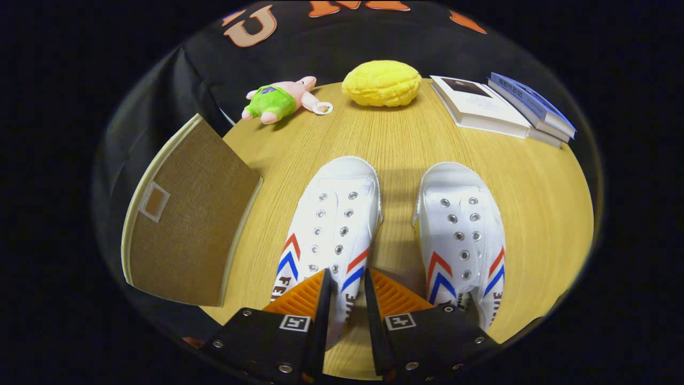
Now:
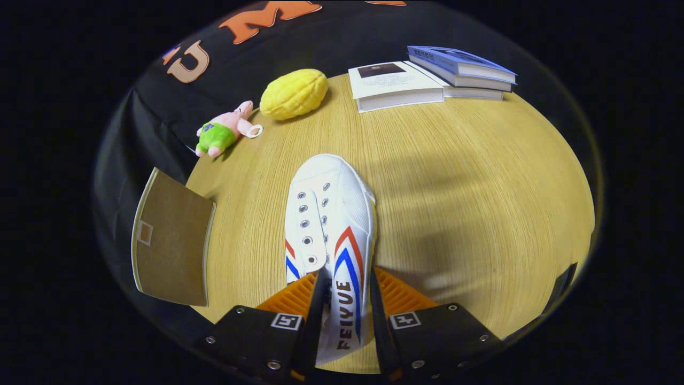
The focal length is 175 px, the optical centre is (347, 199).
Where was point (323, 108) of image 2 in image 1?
[412, 107]
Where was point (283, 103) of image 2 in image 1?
[379, 88]
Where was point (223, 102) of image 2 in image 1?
[275, 76]
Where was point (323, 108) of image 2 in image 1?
[411, 108]
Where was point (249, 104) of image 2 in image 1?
[312, 79]
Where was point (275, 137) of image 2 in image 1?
[356, 121]
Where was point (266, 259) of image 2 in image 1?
hidden
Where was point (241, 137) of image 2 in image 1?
[302, 110]
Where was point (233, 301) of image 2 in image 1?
hidden
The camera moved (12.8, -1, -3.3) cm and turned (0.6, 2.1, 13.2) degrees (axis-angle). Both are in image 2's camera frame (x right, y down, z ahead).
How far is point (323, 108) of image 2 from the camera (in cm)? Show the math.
Same point in image 1: (411, 108)
Lens distortion: too large to triangulate
Estimated depth ~ 33.6 cm
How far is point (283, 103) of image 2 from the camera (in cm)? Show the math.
Same point in image 1: (379, 88)
Lens distortion: too large to triangulate
Estimated depth ~ 28.7 cm
